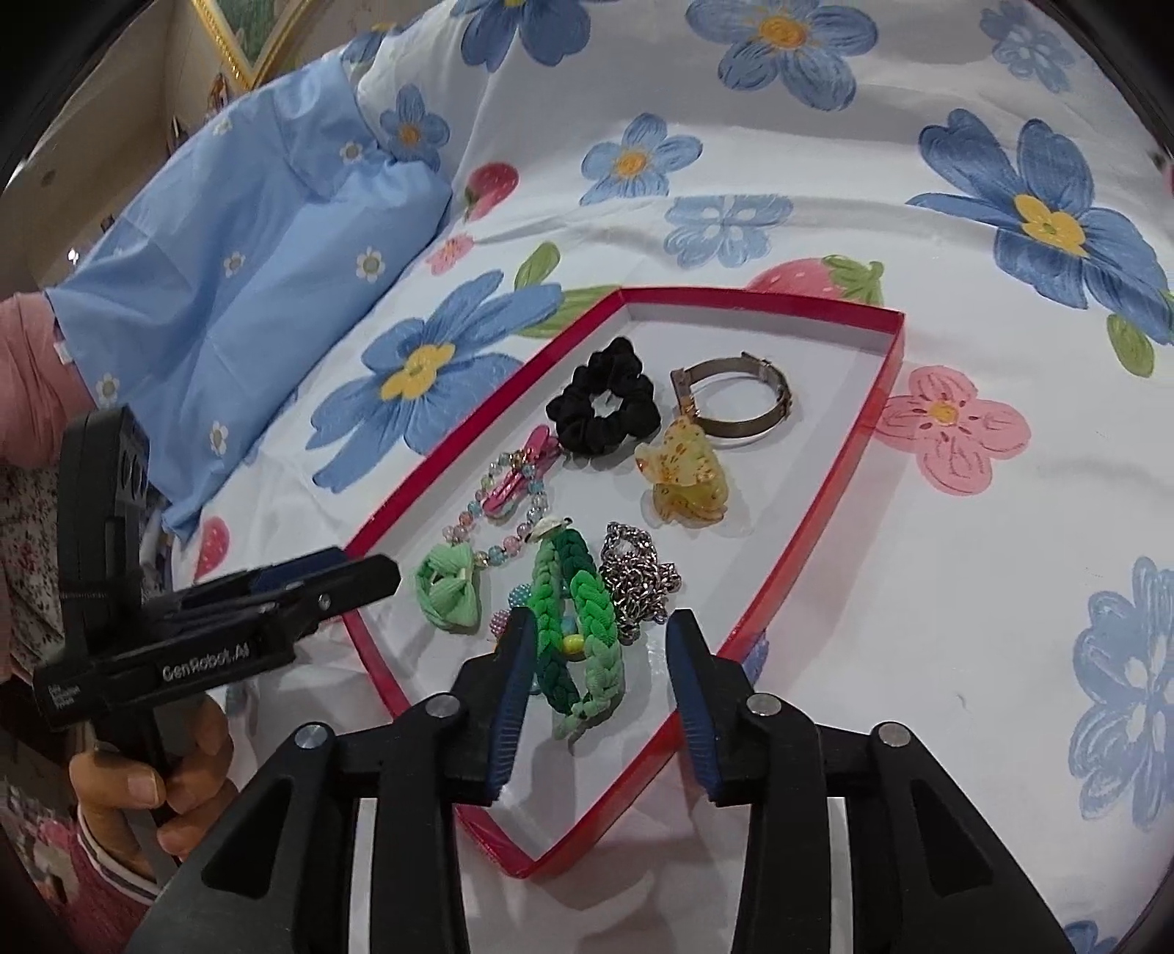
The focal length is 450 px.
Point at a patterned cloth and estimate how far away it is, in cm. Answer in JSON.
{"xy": [748, 144], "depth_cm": 31.6}
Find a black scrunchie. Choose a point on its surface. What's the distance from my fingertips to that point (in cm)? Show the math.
Where the fingertips would meet: at (599, 629), depth ≈ 12.9 cm
Black scrunchie: at (613, 369), depth ≈ 24.9 cm
Ahead = object depth - fingertip depth = 24.9 - 12.9 = 12.0 cm
Right of the fingertips ≈ 0.9 cm
Down from the fingertips ≈ -11.3 cm
Straight-line distance = sqrt(ahead^2 + right^2 + down^2) = sqrt(12.0^2 + 0.9^2 + (-11.3)^2) = 16.5 cm
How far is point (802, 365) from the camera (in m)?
0.22
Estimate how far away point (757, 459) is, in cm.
19.5
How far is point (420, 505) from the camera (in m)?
0.26
